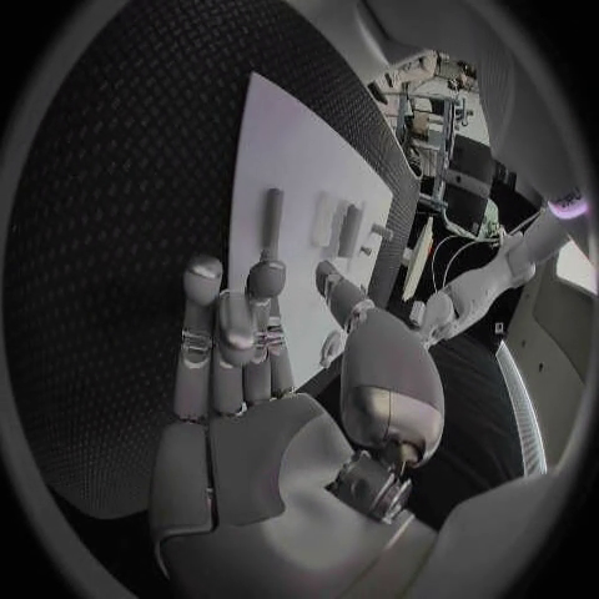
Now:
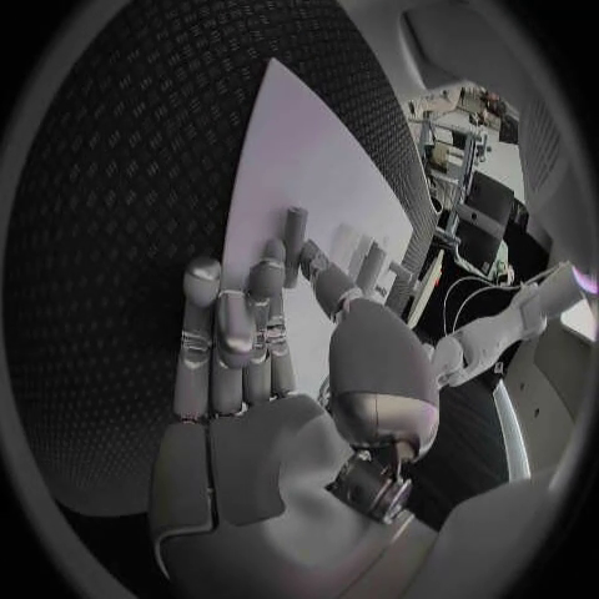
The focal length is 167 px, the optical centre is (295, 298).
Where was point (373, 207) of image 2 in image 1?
[351, 178]
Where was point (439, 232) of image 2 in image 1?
[425, 199]
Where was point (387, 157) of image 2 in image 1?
[360, 136]
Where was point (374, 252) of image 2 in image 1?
[355, 214]
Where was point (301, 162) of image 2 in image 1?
[289, 151]
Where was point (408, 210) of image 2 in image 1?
[386, 178]
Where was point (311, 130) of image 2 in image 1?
[294, 125]
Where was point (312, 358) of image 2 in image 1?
[313, 315]
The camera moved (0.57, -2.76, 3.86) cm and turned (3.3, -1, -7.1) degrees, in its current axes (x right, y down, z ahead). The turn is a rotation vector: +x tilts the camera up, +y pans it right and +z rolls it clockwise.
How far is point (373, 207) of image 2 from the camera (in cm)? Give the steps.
Match in image 1: (351, 178)
Lens distortion: too large to triangulate
Depth ≈ 17.9 cm
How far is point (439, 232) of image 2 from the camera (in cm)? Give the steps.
Match in image 1: (425, 199)
Lens distortion: too large to triangulate
Depth ≈ 84.3 cm
